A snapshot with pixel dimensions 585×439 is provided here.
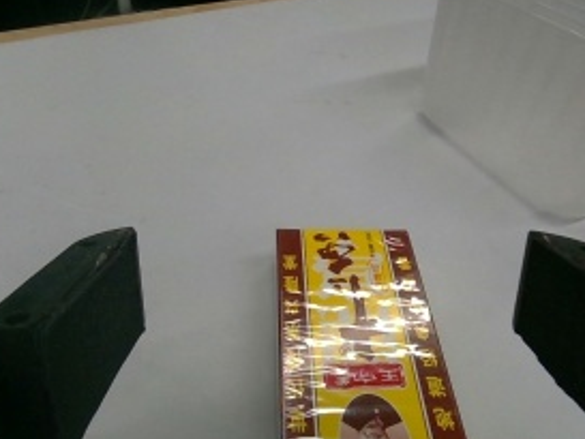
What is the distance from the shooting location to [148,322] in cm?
19.5

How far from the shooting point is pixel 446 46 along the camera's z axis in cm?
26.8

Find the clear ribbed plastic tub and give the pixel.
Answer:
(571, 88)

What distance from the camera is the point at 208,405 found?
0.565 feet

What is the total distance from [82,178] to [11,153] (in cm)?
5.1

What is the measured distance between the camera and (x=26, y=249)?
219 millimetres

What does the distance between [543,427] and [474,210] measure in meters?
0.117

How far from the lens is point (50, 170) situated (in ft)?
0.851

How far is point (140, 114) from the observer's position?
0.302 metres

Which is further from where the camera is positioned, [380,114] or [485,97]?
[380,114]

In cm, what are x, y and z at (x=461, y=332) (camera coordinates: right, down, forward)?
(7.3, 4.9, 20.2)

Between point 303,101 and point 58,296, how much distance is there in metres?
0.275

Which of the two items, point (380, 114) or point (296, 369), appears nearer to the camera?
point (296, 369)

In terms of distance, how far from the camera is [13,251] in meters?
0.218

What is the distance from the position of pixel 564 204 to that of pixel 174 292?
0.663ft

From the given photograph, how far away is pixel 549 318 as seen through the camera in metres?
0.090

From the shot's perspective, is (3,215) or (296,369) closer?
(296,369)

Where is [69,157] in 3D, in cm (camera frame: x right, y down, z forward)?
(-13.0, -3.6, 26.8)
